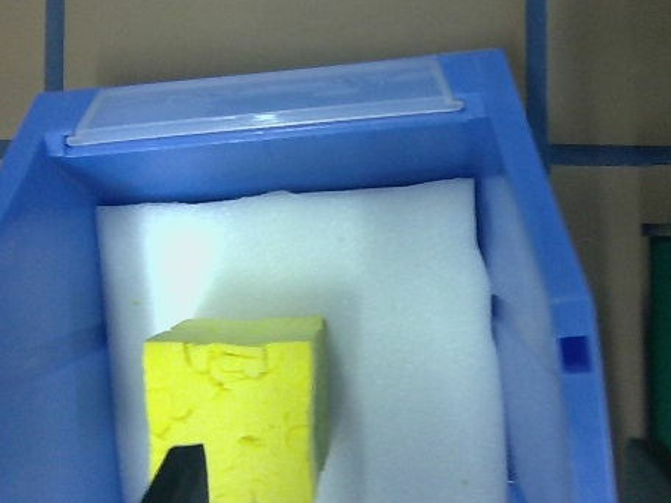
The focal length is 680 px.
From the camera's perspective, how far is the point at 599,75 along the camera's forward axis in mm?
314

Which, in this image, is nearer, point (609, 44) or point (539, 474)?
point (539, 474)

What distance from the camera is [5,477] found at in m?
0.23

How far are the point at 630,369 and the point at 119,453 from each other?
234 mm

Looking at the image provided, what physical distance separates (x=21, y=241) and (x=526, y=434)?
19.6cm

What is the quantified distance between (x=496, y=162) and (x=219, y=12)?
168 mm

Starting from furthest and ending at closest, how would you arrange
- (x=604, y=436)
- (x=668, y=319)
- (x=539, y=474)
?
(x=668, y=319)
(x=539, y=474)
(x=604, y=436)

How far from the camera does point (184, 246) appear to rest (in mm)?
301

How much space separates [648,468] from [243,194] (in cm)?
21.3

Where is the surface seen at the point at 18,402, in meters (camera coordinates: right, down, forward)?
(-0.110, 0.052, 0.244)

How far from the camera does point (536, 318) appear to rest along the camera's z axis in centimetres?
20.9

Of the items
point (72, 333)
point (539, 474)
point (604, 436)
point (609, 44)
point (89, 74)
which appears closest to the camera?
point (604, 436)

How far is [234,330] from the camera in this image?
0.27m

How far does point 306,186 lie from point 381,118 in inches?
2.19

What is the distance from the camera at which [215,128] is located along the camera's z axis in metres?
0.26

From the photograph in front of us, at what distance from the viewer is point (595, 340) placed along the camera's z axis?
186mm

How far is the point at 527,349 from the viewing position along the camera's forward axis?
23.0 cm

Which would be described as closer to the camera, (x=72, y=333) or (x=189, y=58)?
(x=72, y=333)

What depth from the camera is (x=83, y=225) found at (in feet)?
0.96

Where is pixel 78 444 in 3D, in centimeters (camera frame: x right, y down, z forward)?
(-10.2, 7.7, 28.0)

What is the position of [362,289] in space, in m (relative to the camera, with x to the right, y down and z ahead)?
(0.012, 0.016, 0.295)

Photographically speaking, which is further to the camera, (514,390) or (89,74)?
(89,74)
